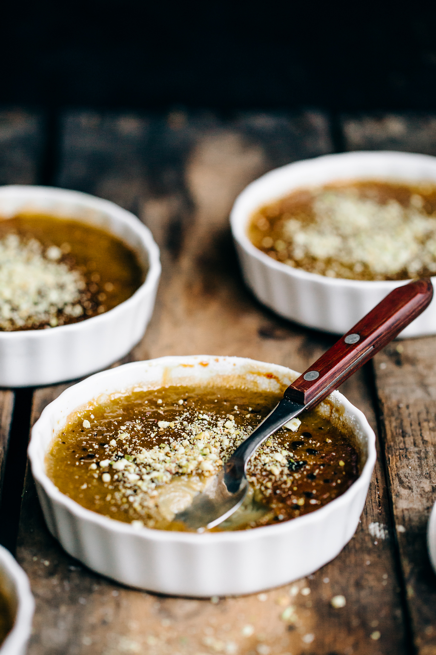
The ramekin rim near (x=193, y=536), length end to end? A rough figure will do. 5 inches
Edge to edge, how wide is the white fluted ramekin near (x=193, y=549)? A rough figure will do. 4 inches
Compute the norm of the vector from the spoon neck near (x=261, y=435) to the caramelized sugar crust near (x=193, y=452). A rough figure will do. 1 inch
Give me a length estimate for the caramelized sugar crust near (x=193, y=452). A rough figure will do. 5 inches
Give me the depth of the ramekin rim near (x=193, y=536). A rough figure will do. 14 inches
